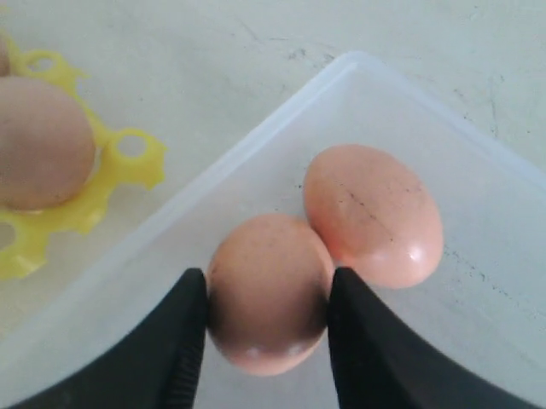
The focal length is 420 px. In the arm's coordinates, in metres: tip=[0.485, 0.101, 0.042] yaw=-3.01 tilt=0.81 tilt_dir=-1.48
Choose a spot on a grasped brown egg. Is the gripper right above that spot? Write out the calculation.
Grasped brown egg: pixel (267, 299)
Spot straight below the gripper: (269, 298)
Gap right in the picture ≈ -0.003 m
Gap up in the picture ≈ -0.004 m
Picture right, in the arm's axes = (cos(yaw), sin(yaw)) = (cos(-3.01), sin(-3.01)) = (-0.991, -0.131)
Picture up, in the arm's axes = (-sin(yaw), cos(yaw)) = (0.131, -0.991)
Move = gap right × picture right + gap up × picture up = -0.003 × (-0.991, -0.131) + (-0.004) × (0.131, -0.991) = (0.002, 0.004) m
Target = tip + move = (0.485, 0.101) + (0.002, 0.004) = (0.487, 0.105) m
Length of the move = √(0.002² + 0.004²) = 0.004 m
Lined up (within 0.02 m)? 0.004 < 0.02, so yes
